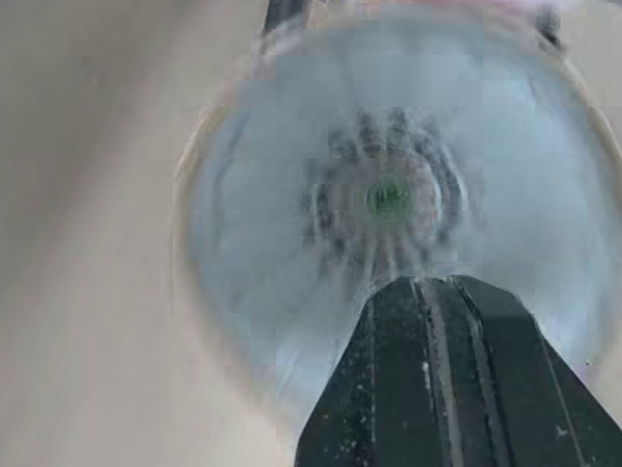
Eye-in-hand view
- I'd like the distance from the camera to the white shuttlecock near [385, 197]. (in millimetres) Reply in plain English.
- Looking through the camera, the white shuttlecock near [385, 197] is about 121 millimetres away.
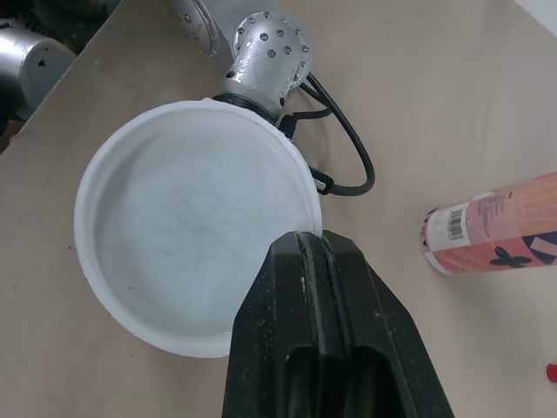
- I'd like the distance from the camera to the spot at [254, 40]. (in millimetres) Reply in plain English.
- Looking through the camera, the spot at [254, 40] is about 222 millimetres away.
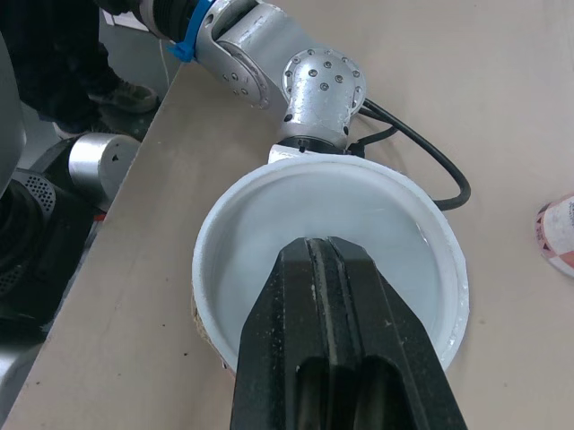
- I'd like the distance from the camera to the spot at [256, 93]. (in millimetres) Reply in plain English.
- Looking through the camera, the spot at [256, 93] is about 245 millimetres away.
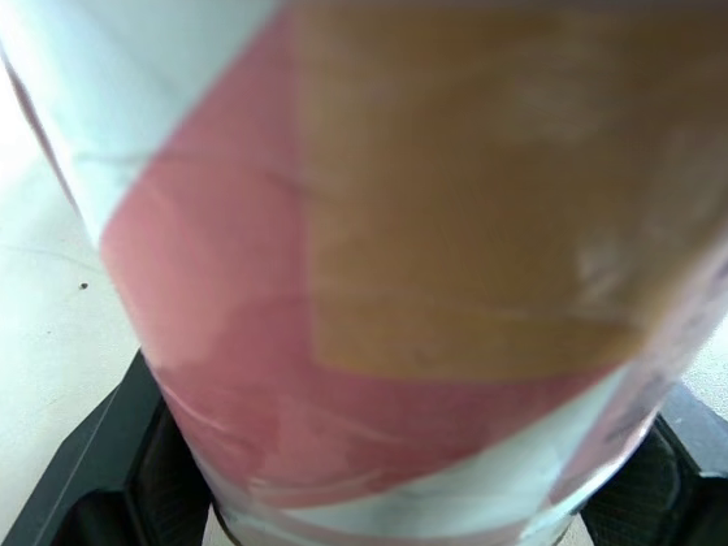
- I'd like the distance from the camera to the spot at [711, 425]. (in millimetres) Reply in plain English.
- Looking through the camera, the spot at [711, 425] is about 63 millimetres away.
